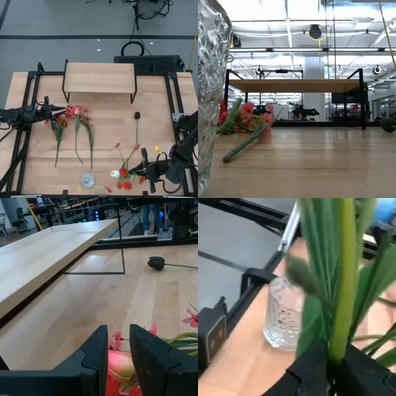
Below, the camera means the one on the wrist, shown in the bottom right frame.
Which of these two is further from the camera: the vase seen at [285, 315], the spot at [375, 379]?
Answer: The vase seen at [285, 315]
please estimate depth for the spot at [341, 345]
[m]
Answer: 0.094 metres
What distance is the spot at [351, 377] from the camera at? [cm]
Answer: 7.3 centimetres
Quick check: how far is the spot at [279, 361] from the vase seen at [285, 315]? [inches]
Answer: 2.4 inches
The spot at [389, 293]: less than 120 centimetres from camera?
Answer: Yep
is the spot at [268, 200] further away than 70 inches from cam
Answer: Yep
